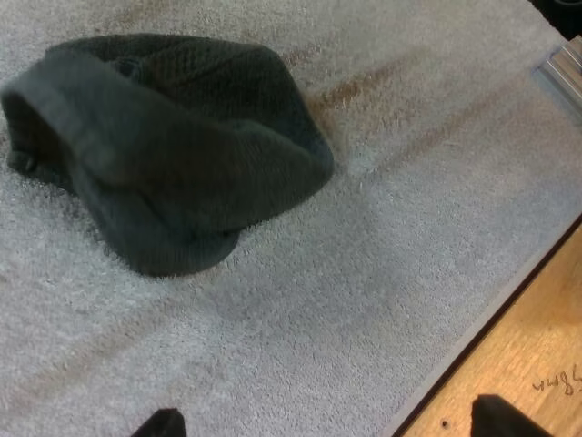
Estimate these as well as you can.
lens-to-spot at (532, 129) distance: 47.8 cm.
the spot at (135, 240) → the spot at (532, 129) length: 34.8 cm.
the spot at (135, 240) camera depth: 30.9 cm.
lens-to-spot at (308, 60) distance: 41.9 cm.
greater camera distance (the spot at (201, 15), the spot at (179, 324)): The spot at (201, 15).
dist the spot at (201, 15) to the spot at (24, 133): 15.7 cm.
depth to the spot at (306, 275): 34.9 cm.
